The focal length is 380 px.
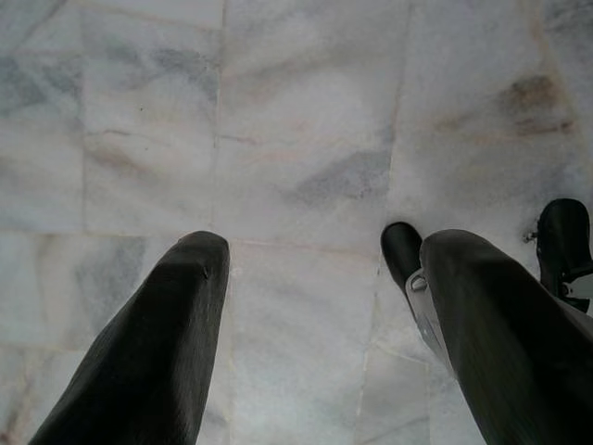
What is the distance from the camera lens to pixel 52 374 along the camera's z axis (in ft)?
2.601

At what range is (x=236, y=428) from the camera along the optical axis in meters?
0.723

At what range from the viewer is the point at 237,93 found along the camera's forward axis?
2.171 feet

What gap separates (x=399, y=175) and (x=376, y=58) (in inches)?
7.76

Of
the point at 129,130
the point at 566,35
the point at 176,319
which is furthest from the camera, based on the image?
the point at 129,130

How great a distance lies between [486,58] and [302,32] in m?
0.303

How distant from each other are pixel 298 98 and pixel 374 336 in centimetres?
43.4

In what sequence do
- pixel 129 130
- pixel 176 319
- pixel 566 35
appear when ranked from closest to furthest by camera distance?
1. pixel 176 319
2. pixel 566 35
3. pixel 129 130

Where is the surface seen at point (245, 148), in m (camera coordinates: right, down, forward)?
(-0.099, -0.134, 0.668)

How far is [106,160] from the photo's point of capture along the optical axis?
72.1cm

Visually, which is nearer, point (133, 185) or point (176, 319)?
point (176, 319)

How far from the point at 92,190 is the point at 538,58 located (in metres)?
0.818

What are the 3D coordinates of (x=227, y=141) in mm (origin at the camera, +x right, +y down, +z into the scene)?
(-131, -148, 673)

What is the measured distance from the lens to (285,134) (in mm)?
654

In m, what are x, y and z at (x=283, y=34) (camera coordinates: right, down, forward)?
(-0.028, -0.325, 0.640)

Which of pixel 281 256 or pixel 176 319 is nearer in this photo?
pixel 176 319

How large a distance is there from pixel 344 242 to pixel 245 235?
0.587 feet

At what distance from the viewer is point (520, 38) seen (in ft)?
1.921

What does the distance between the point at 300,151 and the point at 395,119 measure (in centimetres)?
16.7

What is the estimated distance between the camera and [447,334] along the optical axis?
3.52 inches

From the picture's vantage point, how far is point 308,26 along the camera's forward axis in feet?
2.074

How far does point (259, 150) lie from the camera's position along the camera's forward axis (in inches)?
26.15

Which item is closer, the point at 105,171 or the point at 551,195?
the point at 551,195
